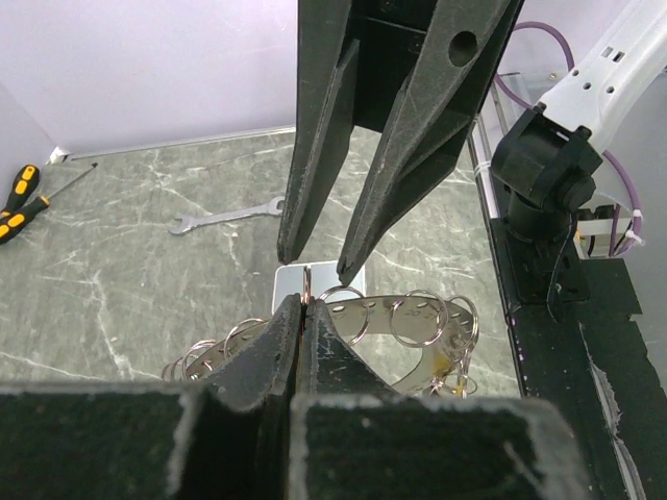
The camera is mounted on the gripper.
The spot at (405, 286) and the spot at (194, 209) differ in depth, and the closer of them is the spot at (405, 286).
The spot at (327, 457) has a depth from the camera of 0.031 metres.
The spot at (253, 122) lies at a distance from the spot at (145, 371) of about 0.446 metres.
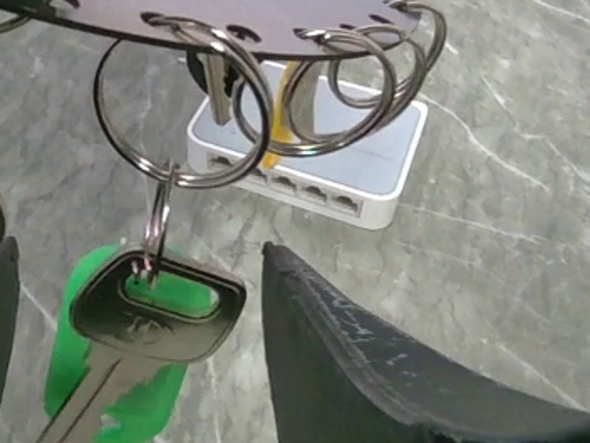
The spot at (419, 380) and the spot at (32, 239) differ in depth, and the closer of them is the spot at (419, 380).
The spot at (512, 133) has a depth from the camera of 0.395 metres.
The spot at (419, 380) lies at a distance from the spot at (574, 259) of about 0.286 metres.
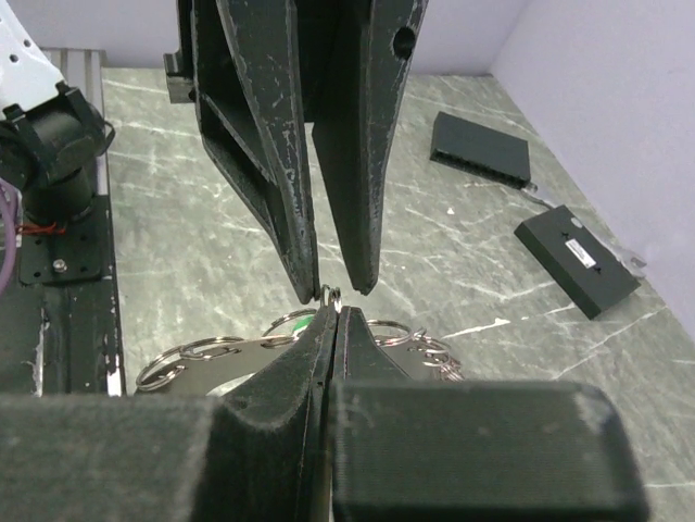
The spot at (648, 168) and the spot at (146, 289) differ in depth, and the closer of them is the spot at (146, 289).
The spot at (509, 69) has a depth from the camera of 0.903 metres.
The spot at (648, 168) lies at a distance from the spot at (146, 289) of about 0.697 metres.
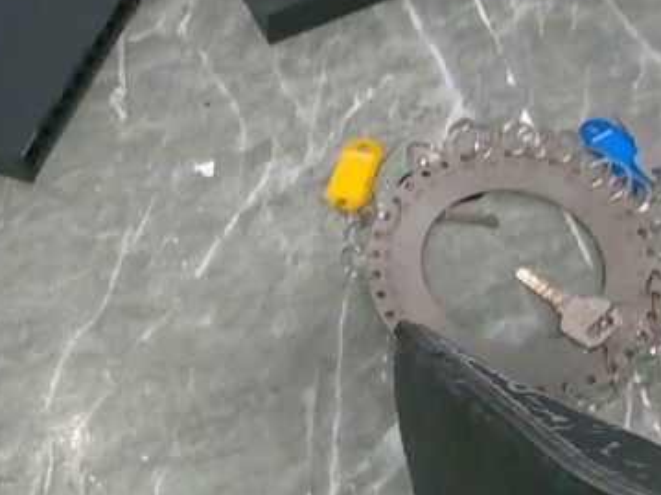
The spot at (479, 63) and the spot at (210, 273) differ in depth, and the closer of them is the spot at (210, 273).
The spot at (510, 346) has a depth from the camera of 0.396 metres.
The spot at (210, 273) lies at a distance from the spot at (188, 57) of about 0.154 metres.
